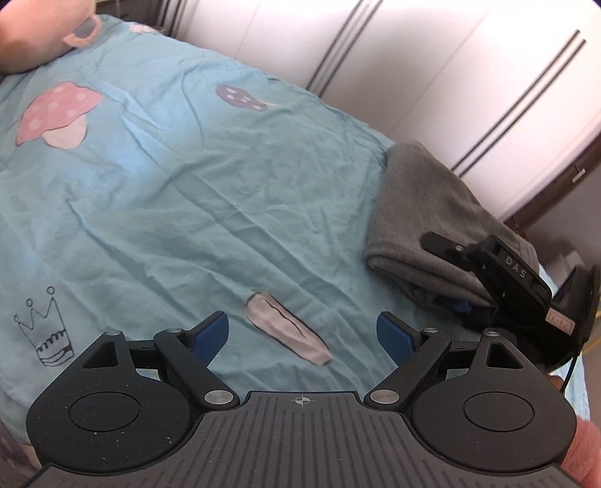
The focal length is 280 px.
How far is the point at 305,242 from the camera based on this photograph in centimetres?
28.2

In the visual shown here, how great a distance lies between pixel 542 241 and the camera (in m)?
1.952

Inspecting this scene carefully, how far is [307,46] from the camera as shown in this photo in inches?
39.01

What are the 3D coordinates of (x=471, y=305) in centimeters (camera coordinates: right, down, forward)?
(20.7, 7.1, 29.2)

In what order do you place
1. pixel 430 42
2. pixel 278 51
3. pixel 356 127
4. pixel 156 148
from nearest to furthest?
pixel 156 148 < pixel 356 127 < pixel 430 42 < pixel 278 51

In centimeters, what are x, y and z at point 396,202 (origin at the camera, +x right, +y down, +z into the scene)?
(11.6, -5.5, 32.7)

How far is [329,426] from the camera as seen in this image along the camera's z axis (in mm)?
51

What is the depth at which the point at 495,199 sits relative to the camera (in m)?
1.327

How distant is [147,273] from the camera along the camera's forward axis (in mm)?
202

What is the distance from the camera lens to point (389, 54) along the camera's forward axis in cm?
93.5

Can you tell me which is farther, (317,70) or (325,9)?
(317,70)

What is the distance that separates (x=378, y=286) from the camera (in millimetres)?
293

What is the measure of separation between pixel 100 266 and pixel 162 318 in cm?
6.9

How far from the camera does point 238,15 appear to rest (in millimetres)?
906

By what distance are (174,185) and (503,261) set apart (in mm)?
308

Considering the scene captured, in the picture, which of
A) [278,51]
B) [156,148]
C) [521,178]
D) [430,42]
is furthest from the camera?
[521,178]

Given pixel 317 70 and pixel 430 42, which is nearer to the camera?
pixel 430 42

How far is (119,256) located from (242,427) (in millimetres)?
203

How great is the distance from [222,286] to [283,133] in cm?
24.4

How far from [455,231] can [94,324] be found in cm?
43.6

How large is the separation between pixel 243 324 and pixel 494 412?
0.633ft

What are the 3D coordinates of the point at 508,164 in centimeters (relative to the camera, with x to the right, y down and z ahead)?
(108.9, -43.4, 114.0)

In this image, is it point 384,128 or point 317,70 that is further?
point 384,128
